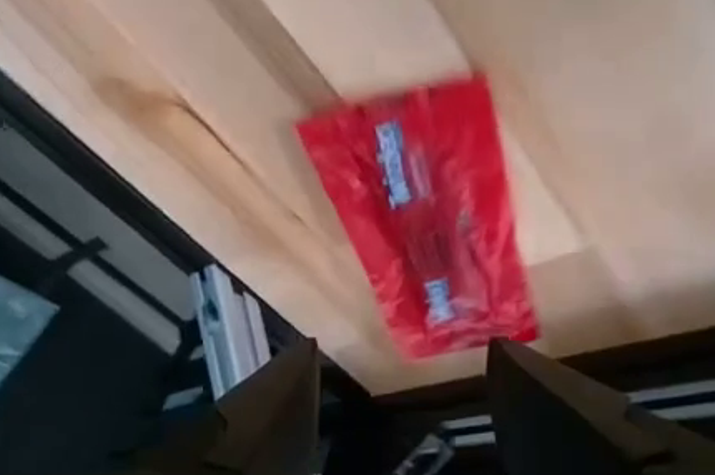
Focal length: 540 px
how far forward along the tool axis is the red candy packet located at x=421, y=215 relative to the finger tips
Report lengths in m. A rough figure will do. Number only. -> 0.06
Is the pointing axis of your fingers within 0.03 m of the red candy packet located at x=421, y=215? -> yes
